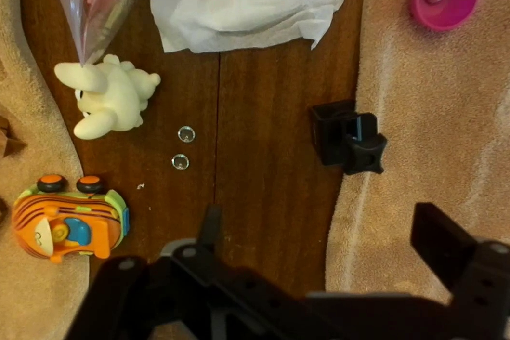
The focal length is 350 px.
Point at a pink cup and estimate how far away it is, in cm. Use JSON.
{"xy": [444, 18], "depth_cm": 34.0}
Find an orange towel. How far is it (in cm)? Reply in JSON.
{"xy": [448, 137], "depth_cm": 40.5}
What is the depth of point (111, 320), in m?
0.085
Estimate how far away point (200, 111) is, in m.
0.394
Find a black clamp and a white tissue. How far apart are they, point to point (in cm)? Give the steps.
Black clamp: at (347, 137), depth ≈ 33.2 cm
White tissue: at (241, 22), depth ≈ 34.8 cm
Difference across the image ≈ 15.3 cm
Depth difference = 34.8 - 33.2 = 1.6 cm
Total distance = sqrt(difference across the image^2 + depth difference^2) = sqrt(15.3^2 + 1.6^2) = 15.4 cm
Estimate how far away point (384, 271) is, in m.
0.474
